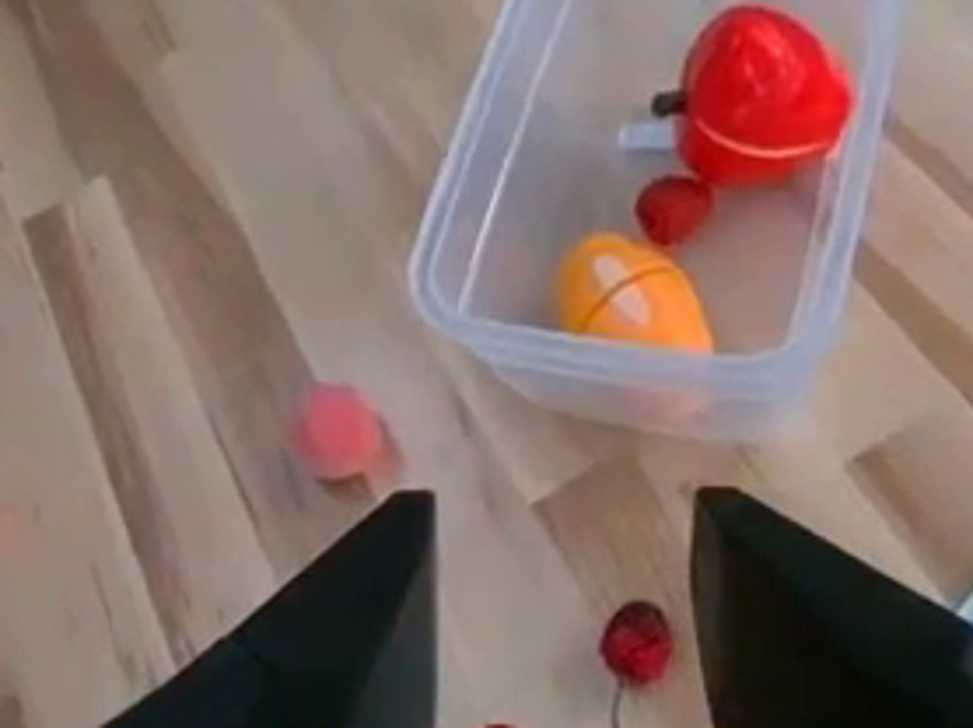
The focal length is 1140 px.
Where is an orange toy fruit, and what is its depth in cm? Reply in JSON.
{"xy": [631, 302], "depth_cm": 36.1}
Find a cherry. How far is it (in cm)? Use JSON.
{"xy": [638, 635], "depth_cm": 33.6}
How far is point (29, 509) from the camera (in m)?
0.434
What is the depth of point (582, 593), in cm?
36.0
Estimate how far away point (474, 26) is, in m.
0.490
